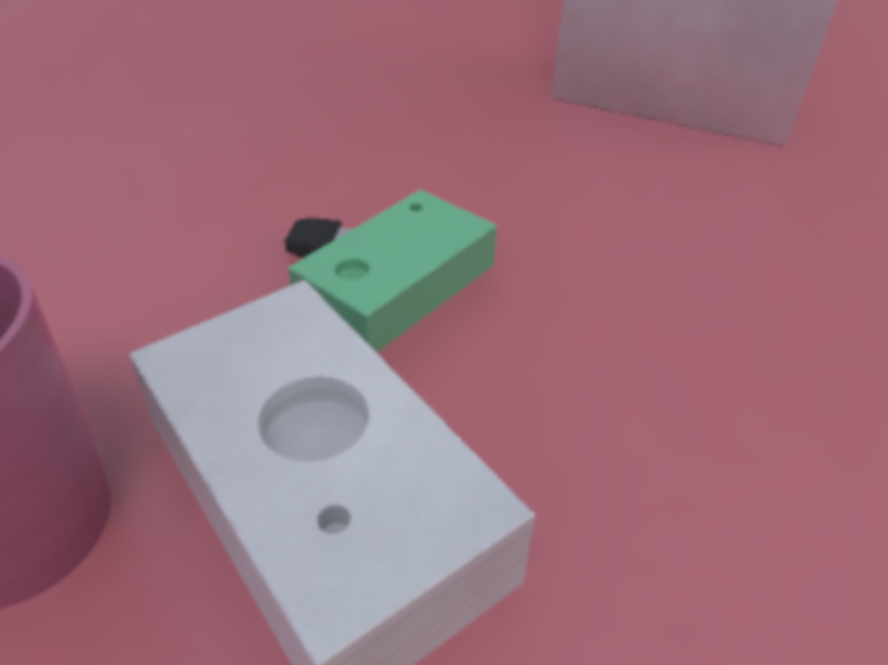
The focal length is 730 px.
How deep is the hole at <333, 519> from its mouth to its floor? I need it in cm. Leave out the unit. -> 0.7
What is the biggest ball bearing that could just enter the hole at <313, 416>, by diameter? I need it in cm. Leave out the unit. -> 2.7
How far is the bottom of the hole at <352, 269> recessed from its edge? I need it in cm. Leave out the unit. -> 0.4
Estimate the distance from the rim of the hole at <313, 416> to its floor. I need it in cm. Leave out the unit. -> 0.9
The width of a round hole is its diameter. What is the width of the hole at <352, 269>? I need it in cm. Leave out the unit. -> 1.2
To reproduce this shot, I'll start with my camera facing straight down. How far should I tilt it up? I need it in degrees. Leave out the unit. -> 47
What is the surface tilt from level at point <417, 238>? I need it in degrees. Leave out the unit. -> 0
